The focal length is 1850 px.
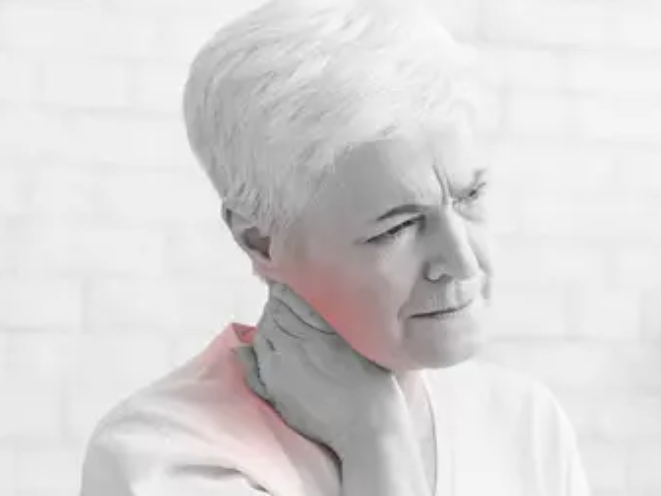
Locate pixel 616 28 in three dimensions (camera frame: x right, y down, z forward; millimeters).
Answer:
(637, -488, 4096)

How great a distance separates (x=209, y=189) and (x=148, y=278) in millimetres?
224

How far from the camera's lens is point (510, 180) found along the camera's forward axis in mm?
3968

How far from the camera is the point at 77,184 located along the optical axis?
3.55m

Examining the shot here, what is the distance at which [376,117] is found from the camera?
1420 mm

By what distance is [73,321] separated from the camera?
3.55 meters

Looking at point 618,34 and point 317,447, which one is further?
point 618,34

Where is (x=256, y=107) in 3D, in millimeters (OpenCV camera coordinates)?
(-56, -108, 1417)

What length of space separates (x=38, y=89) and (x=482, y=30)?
38.9 inches

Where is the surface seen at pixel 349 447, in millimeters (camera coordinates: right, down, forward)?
(15, 158, 1463)

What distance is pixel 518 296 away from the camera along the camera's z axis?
398cm

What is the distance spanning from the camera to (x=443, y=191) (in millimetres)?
1455

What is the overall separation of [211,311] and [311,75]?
2.29 meters

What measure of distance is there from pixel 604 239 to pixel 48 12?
1326mm

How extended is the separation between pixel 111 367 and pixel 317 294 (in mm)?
2148

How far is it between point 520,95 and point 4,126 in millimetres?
1135

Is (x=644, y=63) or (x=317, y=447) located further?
(x=644, y=63)

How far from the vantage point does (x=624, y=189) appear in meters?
4.09

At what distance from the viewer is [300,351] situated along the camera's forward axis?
150cm

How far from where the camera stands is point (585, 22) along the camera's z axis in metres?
4.06
